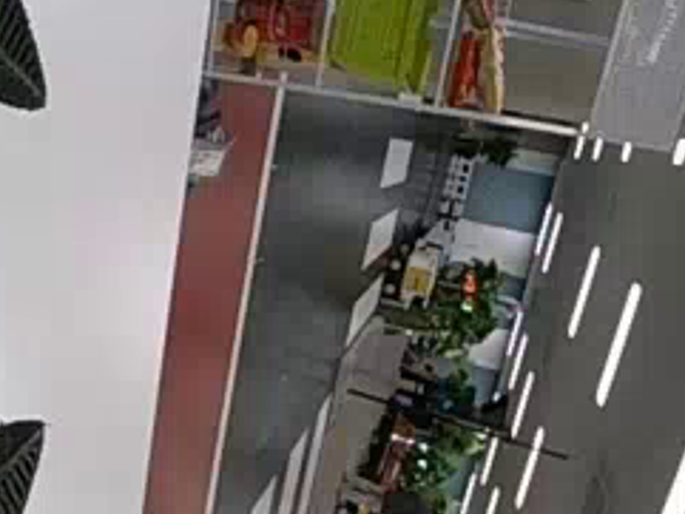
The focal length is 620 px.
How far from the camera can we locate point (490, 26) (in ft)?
4.325

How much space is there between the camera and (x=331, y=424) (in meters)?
7.098

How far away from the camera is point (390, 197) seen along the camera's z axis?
756.5cm

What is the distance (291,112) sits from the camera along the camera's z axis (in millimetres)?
3400

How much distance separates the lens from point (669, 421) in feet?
15.113

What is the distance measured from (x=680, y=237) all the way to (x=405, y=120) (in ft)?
10.019

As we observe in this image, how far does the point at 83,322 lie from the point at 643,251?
6.721 meters

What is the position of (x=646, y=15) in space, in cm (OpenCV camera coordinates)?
(68.7, -54.9, 145.7)

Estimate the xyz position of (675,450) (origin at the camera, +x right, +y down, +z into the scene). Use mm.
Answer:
(2263, 1326, 4371)

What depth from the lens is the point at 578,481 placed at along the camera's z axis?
6.523 m

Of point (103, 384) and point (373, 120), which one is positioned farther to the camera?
point (373, 120)

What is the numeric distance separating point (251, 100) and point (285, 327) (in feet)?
6.344

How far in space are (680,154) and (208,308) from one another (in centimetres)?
495.7

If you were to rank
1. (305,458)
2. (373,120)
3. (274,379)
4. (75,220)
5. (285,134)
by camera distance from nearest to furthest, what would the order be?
(75,220) < (285,134) < (274,379) < (373,120) < (305,458)

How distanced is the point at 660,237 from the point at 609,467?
2.154 metres

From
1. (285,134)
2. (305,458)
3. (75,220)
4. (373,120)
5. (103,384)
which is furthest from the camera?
(305,458)

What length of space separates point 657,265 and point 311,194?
11.636ft

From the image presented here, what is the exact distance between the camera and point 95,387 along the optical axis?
47.8 cm

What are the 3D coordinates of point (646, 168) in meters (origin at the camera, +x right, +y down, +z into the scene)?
(3.343, -0.974, 7.094)

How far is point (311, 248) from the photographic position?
14.725ft

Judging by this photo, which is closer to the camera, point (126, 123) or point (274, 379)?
point (126, 123)

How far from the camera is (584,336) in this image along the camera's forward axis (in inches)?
312.75

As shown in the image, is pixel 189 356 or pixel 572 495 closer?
pixel 189 356
